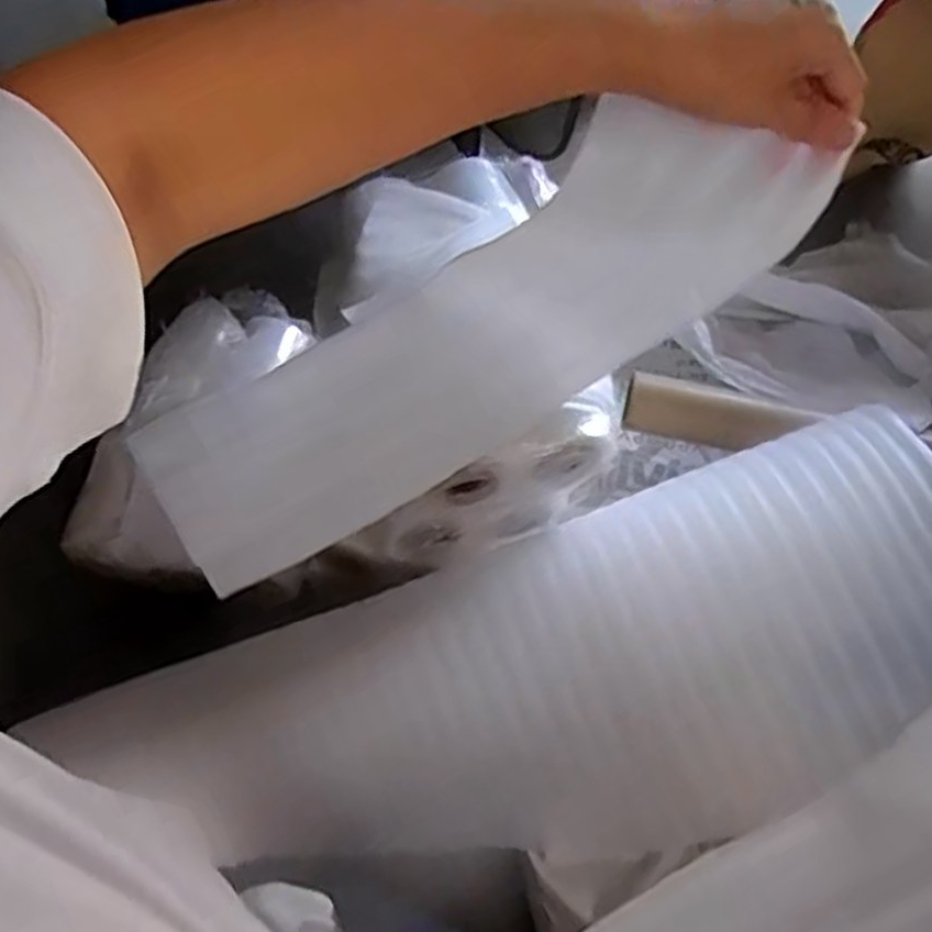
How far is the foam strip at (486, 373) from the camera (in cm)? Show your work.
Opposite edges: (186, 551), (773, 133)
Real span ≈ 39.7 cm
Apparent span = sqrt((773 - 186)^2 + (551 - 133)^2) = 721 px
Focal length ≈ 850 px
Depth = focal length * real span / apparent span = 850 * 39.7 / 721 = 46.8 cm
